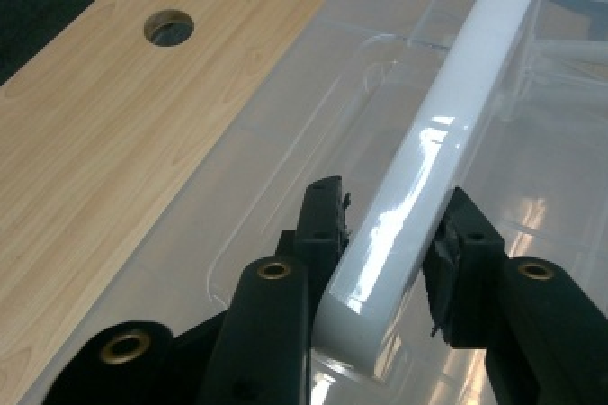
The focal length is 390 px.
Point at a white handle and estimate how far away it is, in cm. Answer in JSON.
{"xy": [439, 152], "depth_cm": 9.5}
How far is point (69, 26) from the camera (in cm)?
38.5
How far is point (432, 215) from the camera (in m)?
0.09
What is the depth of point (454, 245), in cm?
8.5
